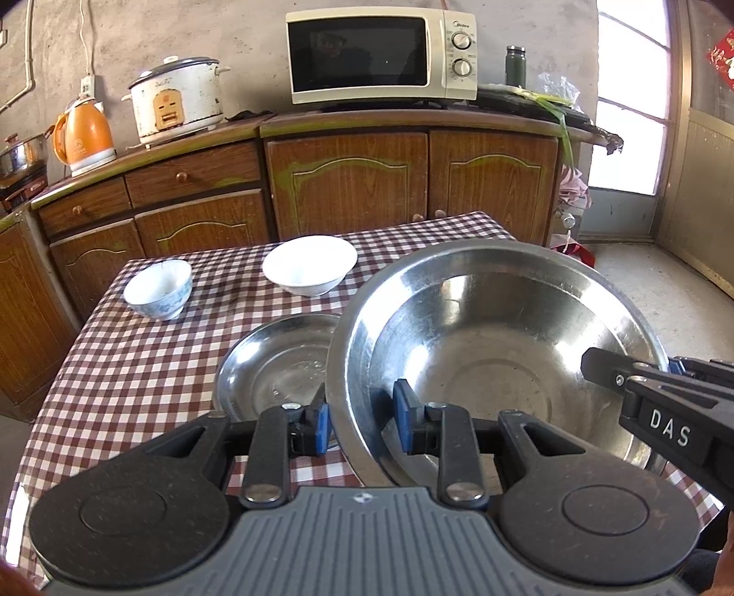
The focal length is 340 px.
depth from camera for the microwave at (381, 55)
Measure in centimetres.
63.8
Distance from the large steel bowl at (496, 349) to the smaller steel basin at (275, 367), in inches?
12.0
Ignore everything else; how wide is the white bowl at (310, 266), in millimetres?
148
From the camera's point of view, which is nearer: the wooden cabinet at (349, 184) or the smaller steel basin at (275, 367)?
smaller steel basin
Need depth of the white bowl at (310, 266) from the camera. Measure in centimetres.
58.8
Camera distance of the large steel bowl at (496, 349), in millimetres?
184
